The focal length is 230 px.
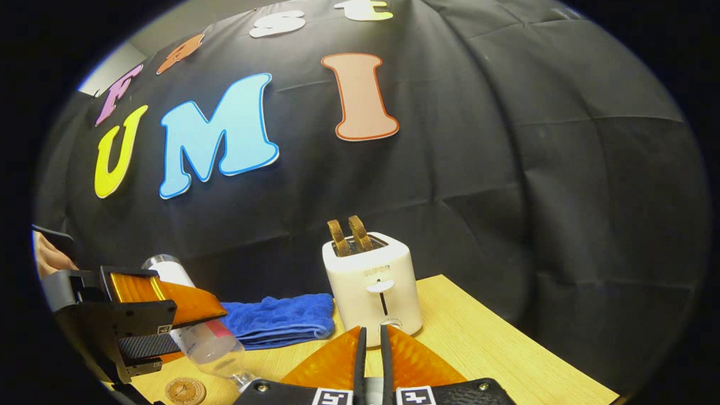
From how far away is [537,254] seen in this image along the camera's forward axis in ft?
1.310

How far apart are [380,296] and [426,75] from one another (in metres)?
0.656

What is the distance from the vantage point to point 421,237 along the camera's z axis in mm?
553

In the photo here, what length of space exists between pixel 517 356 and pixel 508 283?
34.2cm

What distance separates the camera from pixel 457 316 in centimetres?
32.1

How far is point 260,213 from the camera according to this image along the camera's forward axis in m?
0.482

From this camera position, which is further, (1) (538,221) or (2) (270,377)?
(1) (538,221)

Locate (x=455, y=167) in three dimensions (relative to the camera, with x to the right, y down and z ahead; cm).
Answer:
(23.9, -10.5, 53.7)

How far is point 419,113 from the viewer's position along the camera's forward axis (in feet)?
1.838

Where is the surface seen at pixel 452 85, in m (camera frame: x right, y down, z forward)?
(0.250, -0.381, 0.527)

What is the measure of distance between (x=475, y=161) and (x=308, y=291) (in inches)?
21.66

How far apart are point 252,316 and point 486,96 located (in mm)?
810

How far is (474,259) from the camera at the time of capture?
1.689 feet

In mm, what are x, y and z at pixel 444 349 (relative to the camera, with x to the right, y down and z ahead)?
(118, 230, 240)

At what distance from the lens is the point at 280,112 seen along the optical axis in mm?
489

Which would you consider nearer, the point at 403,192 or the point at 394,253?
the point at 394,253

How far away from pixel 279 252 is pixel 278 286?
10.0 cm

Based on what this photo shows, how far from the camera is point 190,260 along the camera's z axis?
45.0 cm

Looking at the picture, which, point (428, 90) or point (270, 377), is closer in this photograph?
point (270, 377)

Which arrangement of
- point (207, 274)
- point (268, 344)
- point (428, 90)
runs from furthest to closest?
1. point (428, 90)
2. point (207, 274)
3. point (268, 344)

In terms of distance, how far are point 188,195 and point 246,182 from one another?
16.7 cm

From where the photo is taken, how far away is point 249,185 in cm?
47.5

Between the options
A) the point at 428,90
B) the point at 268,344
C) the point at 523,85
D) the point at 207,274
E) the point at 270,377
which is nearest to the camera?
the point at 270,377
